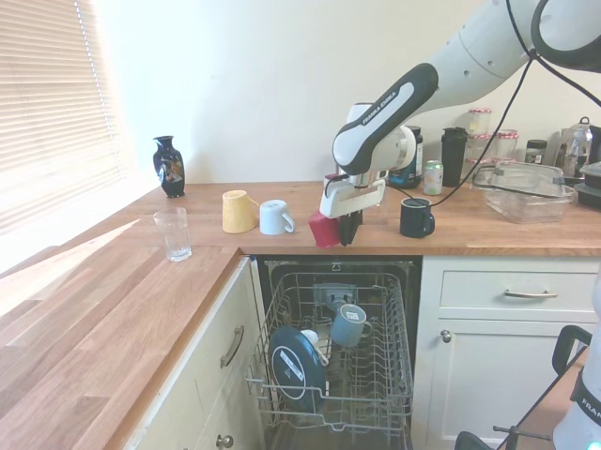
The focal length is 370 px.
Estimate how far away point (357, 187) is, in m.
0.88
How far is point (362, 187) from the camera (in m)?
0.88
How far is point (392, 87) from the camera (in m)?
0.63
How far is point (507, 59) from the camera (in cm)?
53.4
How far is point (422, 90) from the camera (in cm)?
59.0
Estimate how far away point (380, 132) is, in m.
0.66
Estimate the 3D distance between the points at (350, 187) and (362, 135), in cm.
19.4
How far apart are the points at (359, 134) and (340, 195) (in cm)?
18.8
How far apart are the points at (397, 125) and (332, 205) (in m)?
0.26
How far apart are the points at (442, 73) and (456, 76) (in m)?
0.02
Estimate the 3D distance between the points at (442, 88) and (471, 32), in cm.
8.3
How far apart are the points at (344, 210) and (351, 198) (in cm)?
3.4
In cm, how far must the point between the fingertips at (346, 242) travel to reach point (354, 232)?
3.5
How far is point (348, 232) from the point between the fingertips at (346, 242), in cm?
3.8
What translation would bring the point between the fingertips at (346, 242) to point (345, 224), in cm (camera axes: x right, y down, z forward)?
-1.0, -4.6, -4.0
